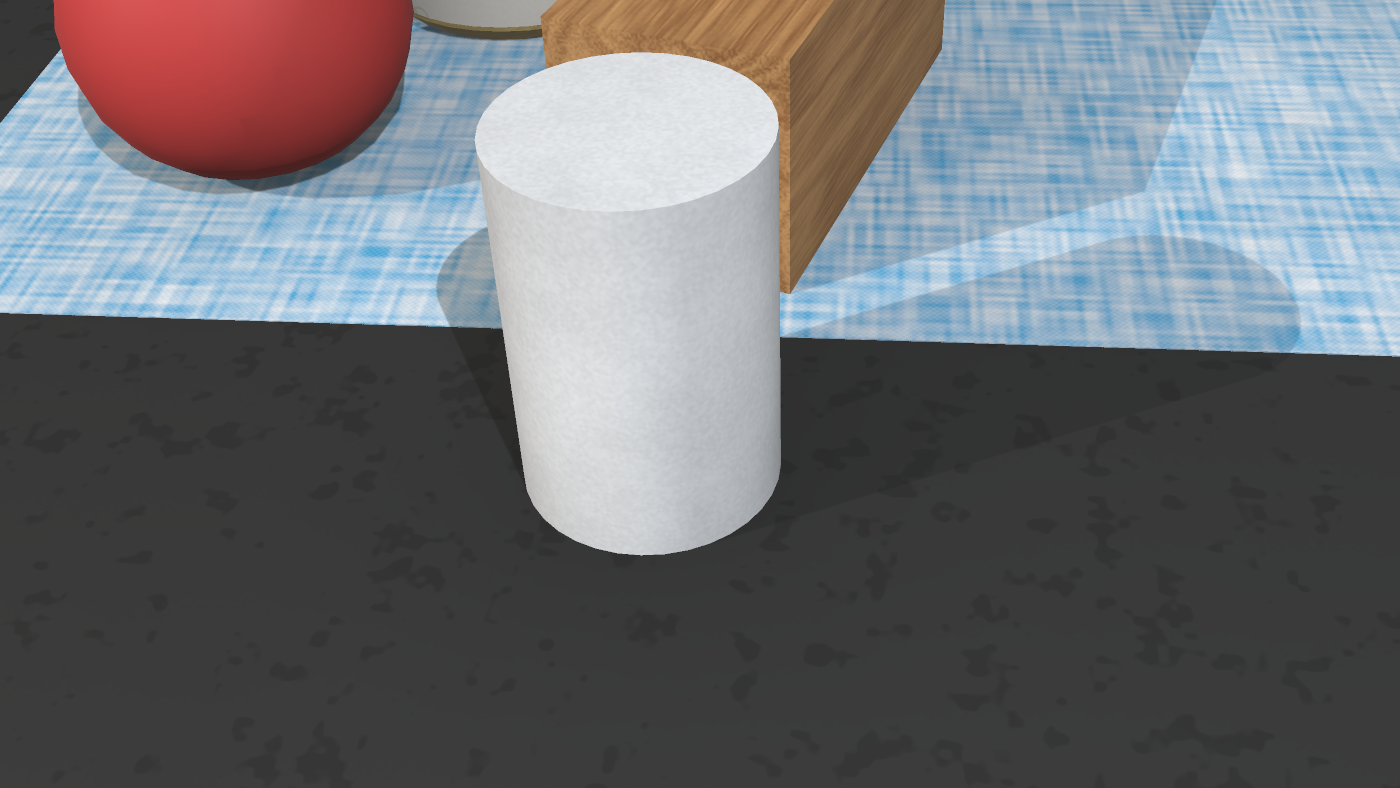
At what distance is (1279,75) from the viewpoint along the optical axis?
1.052 ft

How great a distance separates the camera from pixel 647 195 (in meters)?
0.191

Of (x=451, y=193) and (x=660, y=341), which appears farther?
(x=451, y=193)

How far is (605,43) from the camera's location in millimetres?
255

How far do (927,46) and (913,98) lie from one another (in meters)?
0.012

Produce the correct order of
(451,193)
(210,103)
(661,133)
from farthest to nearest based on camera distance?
(451,193) > (210,103) > (661,133)

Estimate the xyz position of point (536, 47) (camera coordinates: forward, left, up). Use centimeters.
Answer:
(34.1, 3.5, 7.3)

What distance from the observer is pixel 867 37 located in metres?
0.280

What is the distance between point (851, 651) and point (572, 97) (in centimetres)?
8.1

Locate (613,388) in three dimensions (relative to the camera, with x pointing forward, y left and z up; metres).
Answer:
(0.207, 0.011, 0.001)

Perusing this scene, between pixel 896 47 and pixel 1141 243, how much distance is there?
5.9cm

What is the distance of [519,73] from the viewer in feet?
1.091

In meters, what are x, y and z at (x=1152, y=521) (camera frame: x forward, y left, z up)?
(0.228, -0.064, -0.018)

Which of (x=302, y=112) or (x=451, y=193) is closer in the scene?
(x=302, y=112)

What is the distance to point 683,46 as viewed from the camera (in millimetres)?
249

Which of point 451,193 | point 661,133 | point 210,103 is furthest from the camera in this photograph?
point 451,193

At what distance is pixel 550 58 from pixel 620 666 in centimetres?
10.4

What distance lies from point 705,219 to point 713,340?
1.9cm

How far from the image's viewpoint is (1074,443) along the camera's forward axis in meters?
0.241

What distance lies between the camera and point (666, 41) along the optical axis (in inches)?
9.83

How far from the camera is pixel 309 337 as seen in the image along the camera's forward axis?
0.268 meters
